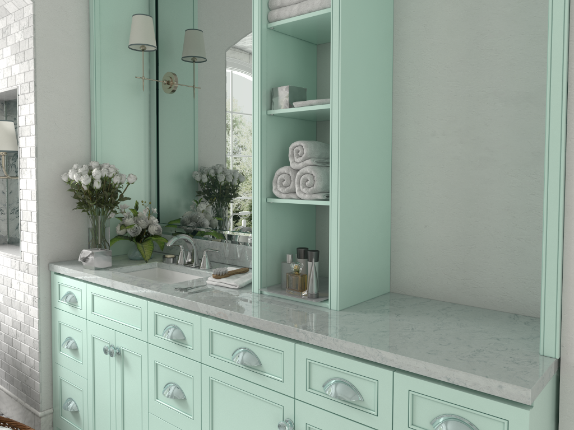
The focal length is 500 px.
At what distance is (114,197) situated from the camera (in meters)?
3.12

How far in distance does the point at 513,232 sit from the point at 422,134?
0.58 m

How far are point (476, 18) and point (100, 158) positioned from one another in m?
2.43

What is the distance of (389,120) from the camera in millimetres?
2345

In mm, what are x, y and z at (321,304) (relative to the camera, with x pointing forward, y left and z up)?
(2131, -148, -476)

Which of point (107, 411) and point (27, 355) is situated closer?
point (107, 411)

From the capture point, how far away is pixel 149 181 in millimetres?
3610

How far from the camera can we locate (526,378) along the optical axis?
1.39 metres

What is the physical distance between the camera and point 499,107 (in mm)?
2048

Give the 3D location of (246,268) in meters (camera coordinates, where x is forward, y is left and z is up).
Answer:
(2.69, 0.22, -0.40)

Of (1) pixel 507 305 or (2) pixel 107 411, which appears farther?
(2) pixel 107 411

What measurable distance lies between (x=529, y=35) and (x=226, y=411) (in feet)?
6.51

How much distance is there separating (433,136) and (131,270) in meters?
1.96

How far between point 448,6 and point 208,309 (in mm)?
1687

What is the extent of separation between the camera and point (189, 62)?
331 cm

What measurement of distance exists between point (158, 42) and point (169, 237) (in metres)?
1.38

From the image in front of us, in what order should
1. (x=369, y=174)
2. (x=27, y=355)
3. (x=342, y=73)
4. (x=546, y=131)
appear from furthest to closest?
(x=27, y=355) → (x=369, y=174) → (x=342, y=73) → (x=546, y=131)

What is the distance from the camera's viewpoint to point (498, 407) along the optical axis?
1381 mm

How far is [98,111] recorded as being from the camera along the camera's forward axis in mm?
3284

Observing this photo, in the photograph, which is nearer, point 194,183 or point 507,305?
point 507,305

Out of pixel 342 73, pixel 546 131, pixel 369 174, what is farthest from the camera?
pixel 369 174

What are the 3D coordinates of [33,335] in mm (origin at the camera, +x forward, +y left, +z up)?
(3132, 1596, -894)

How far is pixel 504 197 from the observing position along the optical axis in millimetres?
2045
